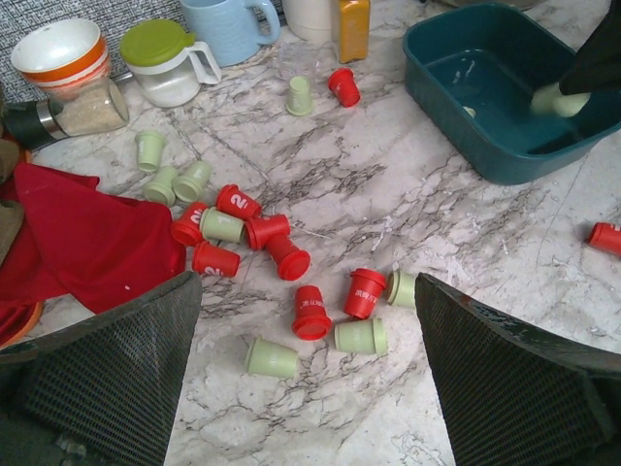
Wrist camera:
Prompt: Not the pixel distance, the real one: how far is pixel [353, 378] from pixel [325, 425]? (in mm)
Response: 46 mm

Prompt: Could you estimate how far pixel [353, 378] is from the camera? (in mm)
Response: 340 mm

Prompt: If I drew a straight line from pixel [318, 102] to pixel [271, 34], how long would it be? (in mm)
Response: 119 mm

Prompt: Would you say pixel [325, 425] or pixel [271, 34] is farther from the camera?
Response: pixel [271, 34]

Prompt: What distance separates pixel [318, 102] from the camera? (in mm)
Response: 508 mm

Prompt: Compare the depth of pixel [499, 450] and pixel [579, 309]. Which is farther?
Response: pixel [579, 309]

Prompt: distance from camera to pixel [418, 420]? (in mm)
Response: 320 mm

